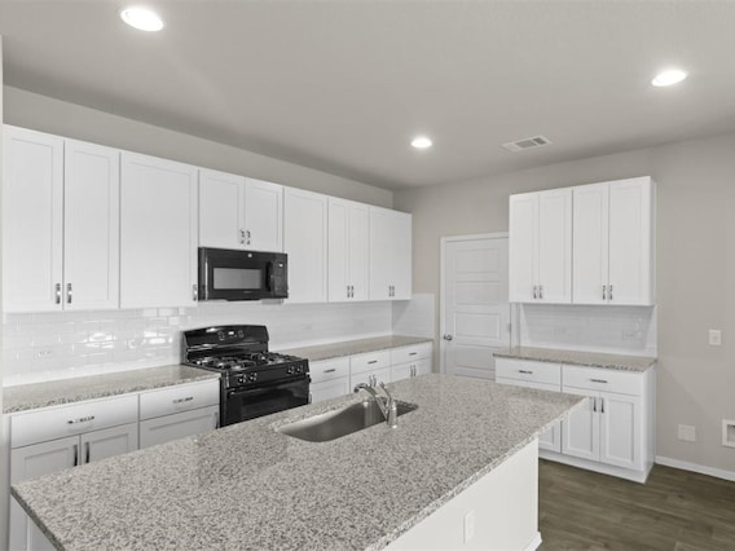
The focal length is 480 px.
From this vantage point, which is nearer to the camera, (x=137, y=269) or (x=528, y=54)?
(x=528, y=54)

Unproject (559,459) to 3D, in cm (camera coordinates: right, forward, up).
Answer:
(162, 397, -156)

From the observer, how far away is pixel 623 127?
346cm

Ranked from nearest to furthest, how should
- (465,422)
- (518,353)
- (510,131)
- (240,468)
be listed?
(240,468), (465,422), (510,131), (518,353)

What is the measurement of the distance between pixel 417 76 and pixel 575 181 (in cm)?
240

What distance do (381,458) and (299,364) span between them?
2.10 metres

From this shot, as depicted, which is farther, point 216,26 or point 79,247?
point 79,247

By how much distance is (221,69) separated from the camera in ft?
8.61

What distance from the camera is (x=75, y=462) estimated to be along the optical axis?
2651mm

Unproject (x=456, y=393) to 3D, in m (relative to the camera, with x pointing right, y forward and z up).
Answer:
(0.49, 2.59, -0.65)

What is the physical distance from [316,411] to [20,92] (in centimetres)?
266

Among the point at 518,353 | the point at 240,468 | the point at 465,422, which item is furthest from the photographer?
the point at 518,353

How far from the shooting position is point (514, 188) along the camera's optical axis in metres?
4.80

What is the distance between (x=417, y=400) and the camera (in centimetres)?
246

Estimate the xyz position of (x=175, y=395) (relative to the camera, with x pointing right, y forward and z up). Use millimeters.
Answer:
(-1202, 3038, -751)

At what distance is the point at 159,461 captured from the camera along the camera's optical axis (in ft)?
5.37

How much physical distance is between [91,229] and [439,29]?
7.57ft

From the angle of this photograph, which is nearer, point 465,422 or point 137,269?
point 465,422

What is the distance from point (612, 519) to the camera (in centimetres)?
301

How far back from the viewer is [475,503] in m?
1.99

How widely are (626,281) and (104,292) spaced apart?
12.5ft

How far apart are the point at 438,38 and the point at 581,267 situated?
2543 mm

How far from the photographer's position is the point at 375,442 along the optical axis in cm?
181
